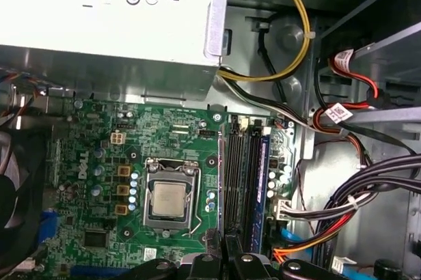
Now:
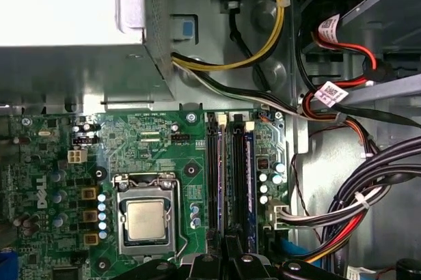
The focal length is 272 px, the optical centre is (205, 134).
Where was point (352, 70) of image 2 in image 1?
[358, 94]
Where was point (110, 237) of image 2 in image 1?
[136, 210]
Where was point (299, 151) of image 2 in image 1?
[304, 157]
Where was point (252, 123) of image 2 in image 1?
[269, 128]
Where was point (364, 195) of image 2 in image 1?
[355, 198]
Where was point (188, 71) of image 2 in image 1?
[219, 77]
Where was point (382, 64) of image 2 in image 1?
[382, 94]
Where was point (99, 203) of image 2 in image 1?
[131, 180]
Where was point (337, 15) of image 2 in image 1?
[352, 49]
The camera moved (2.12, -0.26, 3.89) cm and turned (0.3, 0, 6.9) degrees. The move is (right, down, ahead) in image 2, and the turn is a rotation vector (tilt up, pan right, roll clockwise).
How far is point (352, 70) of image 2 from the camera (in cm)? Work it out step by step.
Match in image 1: (358, 94)
Lens distortion: small
Corrected for the turn = (358, 94) rotated by (-0.3, 0, -6.9) degrees = (352, 77)
Disparity in y = 77 − 70 = 7 px, too small to triangulate
Estimated depth ≈ 23.7 cm
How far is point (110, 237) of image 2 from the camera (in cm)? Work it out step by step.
Match in image 1: (136, 210)
Lens distortion: small
Corrected for the turn = (136, 210) rotated by (-0.3, 0, -6.9) degrees = (146, 219)
Disparity in x = 146 − 110 = 36 px
Pixels from centre = 146 − 205 = -59 px
Depth = (focal length × move right − pixels from centre × move ahead) ÷ disparity = (272 × 2.12 − (-59) × 3.89) ÷ 36 = (576.64 − (-229.51)) ÷ 36 = 806.15 ÷ 36 = 22.4 cm
